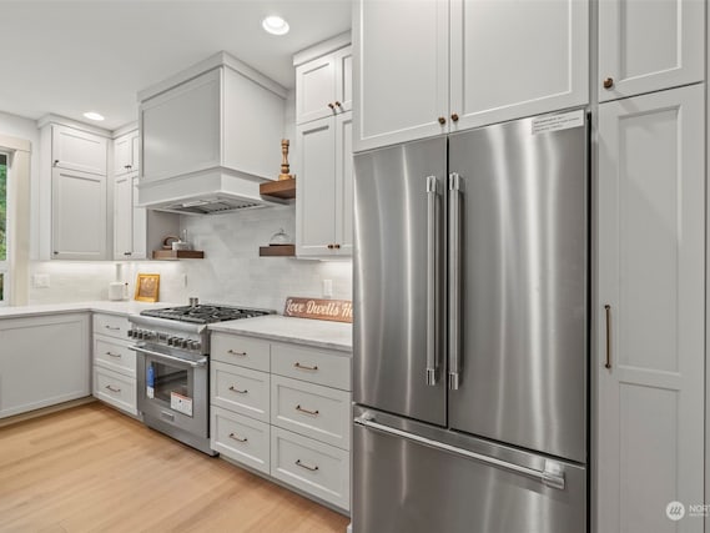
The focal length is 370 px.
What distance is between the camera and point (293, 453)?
2.06 m

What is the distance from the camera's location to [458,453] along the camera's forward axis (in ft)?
4.56

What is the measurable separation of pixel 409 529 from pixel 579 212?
1390 mm

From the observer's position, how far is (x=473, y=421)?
1.38 m

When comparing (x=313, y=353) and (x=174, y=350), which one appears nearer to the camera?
(x=313, y=353)

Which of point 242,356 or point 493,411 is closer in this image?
point 493,411

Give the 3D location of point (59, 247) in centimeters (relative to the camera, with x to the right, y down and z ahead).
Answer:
(-278, -18, 353)

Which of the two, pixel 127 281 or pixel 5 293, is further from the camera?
pixel 127 281

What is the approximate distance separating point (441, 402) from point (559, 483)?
445 millimetres

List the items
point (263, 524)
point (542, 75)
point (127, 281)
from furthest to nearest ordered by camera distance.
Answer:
point (127, 281)
point (263, 524)
point (542, 75)

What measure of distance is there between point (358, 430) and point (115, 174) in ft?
12.2

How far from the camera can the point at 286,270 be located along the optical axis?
2913 mm

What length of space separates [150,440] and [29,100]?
9.87 feet

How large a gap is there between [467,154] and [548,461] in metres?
1.11

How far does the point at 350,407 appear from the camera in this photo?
184cm

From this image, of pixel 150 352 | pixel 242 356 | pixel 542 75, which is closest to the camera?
pixel 542 75

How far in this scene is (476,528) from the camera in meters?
1.36

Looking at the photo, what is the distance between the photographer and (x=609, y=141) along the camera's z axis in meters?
1.17

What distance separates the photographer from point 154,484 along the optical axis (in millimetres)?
2230

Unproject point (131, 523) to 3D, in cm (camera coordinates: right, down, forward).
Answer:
(-114, 131, 191)

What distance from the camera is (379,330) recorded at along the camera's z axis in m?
1.60

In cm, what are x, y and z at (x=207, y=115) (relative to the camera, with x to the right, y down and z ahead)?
(-102, -105, 259)

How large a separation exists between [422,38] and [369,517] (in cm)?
206
